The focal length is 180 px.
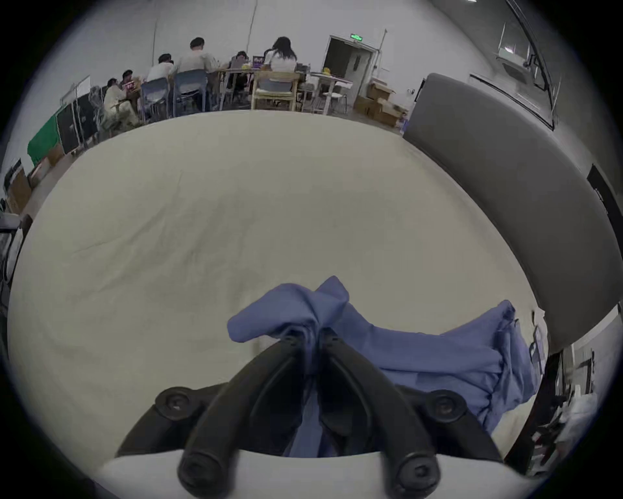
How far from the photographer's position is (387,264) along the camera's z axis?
27.2 cm

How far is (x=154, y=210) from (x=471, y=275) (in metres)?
0.646

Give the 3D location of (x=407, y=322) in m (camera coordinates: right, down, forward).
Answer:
(0.130, 0.098, 0.218)

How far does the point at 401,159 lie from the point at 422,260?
0.518 metres

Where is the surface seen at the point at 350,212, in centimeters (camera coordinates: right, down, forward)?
(7.2, -6.9, 32.9)

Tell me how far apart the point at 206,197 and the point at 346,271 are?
264 mm

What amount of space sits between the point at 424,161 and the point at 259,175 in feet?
2.568

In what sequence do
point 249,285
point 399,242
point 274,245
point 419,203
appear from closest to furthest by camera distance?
point 249,285
point 274,245
point 399,242
point 419,203

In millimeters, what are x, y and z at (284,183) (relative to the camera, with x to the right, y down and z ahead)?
(-54, -131, 343)

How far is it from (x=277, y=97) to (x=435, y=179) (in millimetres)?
2172

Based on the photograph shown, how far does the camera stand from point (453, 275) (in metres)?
0.293

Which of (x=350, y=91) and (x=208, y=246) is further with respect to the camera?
(x=350, y=91)

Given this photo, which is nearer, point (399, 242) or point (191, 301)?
point (191, 301)

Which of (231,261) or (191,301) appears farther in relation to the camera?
(231,261)

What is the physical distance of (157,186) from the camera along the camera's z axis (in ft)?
0.912

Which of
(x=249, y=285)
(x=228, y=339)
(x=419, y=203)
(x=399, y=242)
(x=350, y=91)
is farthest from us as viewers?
(x=350, y=91)

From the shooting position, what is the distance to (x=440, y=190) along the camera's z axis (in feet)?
1.747

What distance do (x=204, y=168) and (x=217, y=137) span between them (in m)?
0.200

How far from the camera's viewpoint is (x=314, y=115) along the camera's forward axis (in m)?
0.786

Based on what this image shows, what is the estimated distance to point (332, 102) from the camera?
3.424m

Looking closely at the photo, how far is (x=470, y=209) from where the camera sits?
20.67 inches

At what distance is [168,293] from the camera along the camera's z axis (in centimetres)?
17.6

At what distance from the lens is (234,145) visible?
42.0 cm
